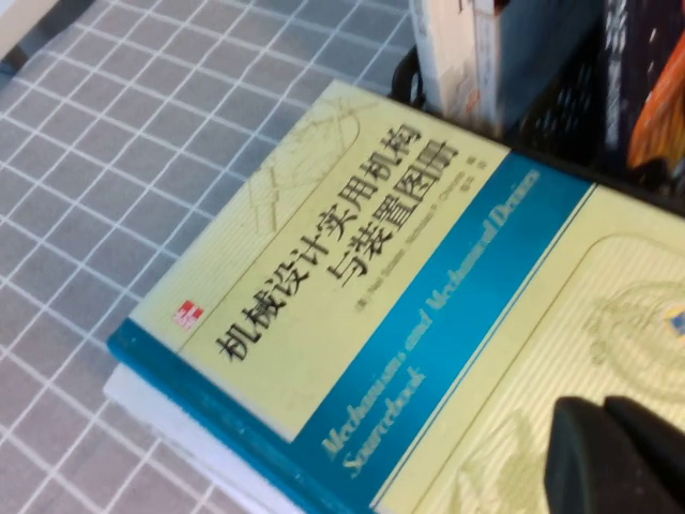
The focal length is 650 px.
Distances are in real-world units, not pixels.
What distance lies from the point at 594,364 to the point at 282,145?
0.198 m

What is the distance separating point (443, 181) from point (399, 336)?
0.086 m

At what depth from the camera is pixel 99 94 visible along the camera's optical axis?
1.884 feet

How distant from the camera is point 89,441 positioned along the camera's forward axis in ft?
1.367

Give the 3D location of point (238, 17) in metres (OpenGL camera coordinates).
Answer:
(-0.091, 0.225, -0.582)

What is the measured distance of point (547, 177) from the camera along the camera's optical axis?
31.5cm

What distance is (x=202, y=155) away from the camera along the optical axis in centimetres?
51.5

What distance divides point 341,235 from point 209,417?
10.8cm

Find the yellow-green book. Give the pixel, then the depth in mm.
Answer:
(428, 301), 297 mm

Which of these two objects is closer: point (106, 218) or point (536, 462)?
point (536, 462)

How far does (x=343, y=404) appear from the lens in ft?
0.925

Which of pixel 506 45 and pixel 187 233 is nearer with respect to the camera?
pixel 506 45

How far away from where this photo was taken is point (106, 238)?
49.6cm

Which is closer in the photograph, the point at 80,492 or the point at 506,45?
the point at 506,45

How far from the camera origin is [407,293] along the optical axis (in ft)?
0.986

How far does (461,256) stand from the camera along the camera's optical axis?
30.4 centimetres

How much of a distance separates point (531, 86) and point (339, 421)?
238mm

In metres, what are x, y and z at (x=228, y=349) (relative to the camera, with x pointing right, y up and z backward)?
(-0.053, -0.037, -0.307)
